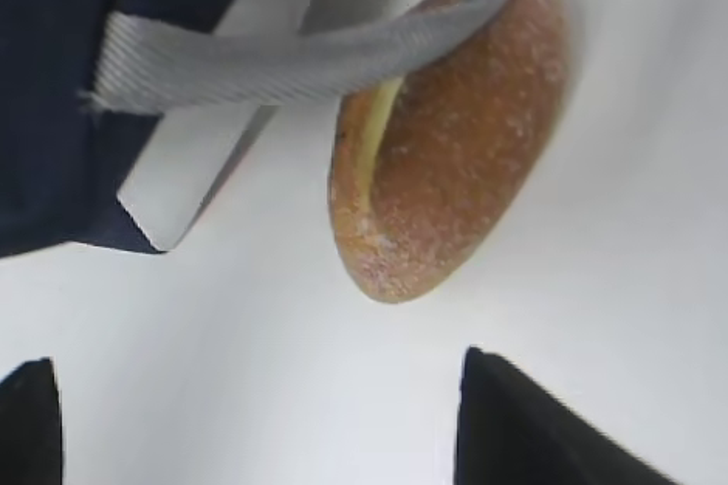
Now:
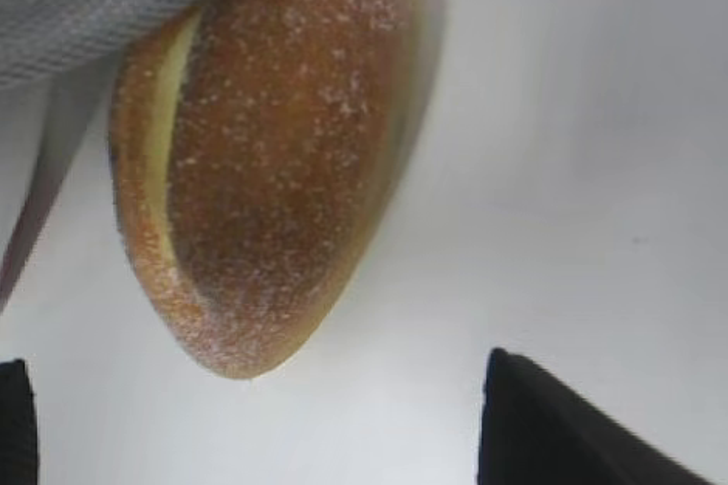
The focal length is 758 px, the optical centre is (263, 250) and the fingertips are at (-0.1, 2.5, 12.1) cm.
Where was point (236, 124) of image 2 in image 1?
[442, 130]
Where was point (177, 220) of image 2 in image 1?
[383, 187]
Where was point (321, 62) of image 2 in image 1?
[509, 98]
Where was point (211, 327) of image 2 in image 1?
[383, 263]
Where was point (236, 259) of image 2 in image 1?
[421, 219]
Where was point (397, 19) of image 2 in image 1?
[561, 72]
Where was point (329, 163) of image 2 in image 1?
[501, 167]
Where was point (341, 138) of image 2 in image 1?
[512, 151]
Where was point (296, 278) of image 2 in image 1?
[458, 238]
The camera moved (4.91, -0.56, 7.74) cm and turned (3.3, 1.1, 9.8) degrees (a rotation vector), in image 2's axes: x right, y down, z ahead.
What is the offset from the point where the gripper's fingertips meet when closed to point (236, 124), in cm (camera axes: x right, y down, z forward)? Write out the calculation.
Match in image 1: (442, 130)
Lens distortion: small
Without the rotation = (442, 130) rotated by (-3.3, -1.1, -9.8) degrees = (406, 148)
Disparity in x = 406 − 236 = 170 px
Pixels from centre = 406 − 263 = 143 px
Depth = (focal length × move right − pixels from centre × move ahead) ÷ disparity = (758 × 4.91 − 143 × 7.74) ÷ 170 = (3721.78 − 1106.82) ÷ 170 = 2614.96 ÷ 170 = 15.4 cm
Right of the camera = (x − centre x) × depth ÷ focal length = (236 − 263) × 15.4 ÷ 758 = -0.5 cm
Down from the camera = (y − centre y) × depth ÷ focal length = (124 − 250) × 15.4 ÷ 758 = -2.6 cm
Offset = (right, down, depth) − fingertips = (-0.5, -2.6, 15.4) − (-0.1, 2.5, 12.1) = (-0.4, -5.1, 3.3) cm
Is that point where the fingertips would close? no
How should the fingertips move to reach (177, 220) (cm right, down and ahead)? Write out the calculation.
Match in image 1: (383, 187)
Lens distortion: small
Without the rotation = (383, 187) rotated by (-3.3, -1.1, -9.8) degrees = (359, 213)
Disparity in x = 359 − 177 = 182 px
Pixels from centre = 359 − 263 = 96 px
Depth = (focal length × move right − pixels from centre × move ahead) ÷ disparity = (758 × 4.91 − 96 × 7.74) ÷ 182 = (3721.78 − 743.04) ÷ 182 = 2978.74 ÷ 182 = 16.4 cm
Right of the camera = (x − centre x) × depth ÷ focal length = (177 − 263) × 16.4 ÷ 758 = -1.9 cm
Down from the camera = (y − centre y) × depth ÷ focal length = (220 − 250) × 16.4 ÷ 758 = -0.6 cm
Offset = (right, down, depth) − fingertips = (-1.9, -0.6, 16.4) − (-0.1, 2.5, 12.1) = (-1.8, -3.1, 4.3) cm
Is that point where the fingertips would close? no
